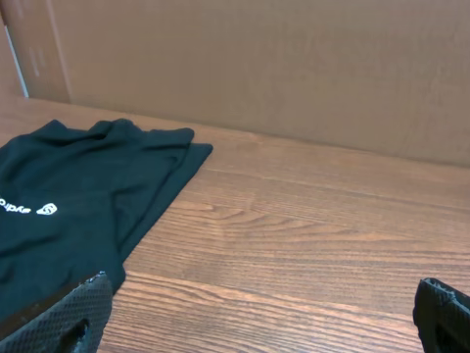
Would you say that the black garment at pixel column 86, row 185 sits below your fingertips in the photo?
no
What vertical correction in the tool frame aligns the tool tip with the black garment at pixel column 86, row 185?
4.3 inches down
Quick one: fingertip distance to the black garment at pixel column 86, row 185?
14.5 inches
